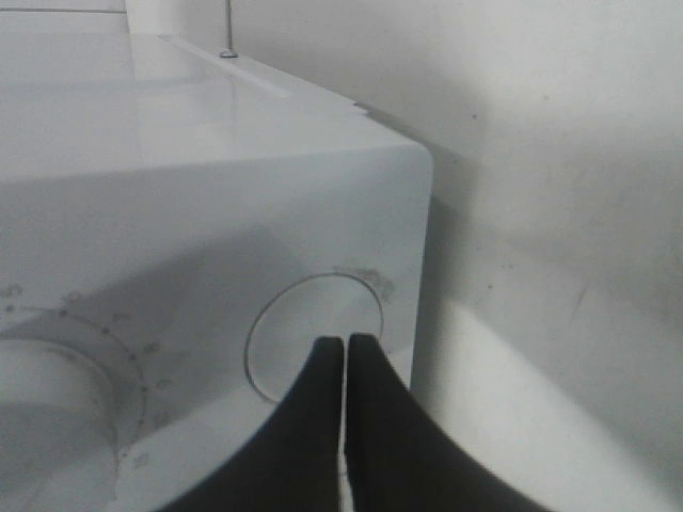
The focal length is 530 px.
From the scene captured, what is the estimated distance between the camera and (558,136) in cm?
11.2

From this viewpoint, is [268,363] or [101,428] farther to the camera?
[268,363]

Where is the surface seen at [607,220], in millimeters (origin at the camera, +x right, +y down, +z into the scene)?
(51, -3, 103)

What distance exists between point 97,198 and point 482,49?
94 mm

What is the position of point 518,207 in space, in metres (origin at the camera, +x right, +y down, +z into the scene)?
(0.041, -0.006, 0.125)

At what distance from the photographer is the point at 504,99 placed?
0.126 m

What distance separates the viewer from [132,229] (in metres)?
0.105

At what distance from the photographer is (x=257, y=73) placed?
23.1 centimetres

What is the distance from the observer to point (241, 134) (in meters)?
0.130

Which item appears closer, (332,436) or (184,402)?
(332,436)

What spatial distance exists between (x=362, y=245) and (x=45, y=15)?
80.3 centimetres

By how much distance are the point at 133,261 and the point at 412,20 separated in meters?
0.105

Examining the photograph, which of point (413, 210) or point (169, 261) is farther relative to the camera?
point (413, 210)

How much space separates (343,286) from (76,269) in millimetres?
59

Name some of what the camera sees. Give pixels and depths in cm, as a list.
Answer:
- round button [283, 346]: 13.0 cm

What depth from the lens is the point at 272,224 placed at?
0.118 meters

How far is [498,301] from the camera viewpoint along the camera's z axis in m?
0.135

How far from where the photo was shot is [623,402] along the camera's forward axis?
104mm
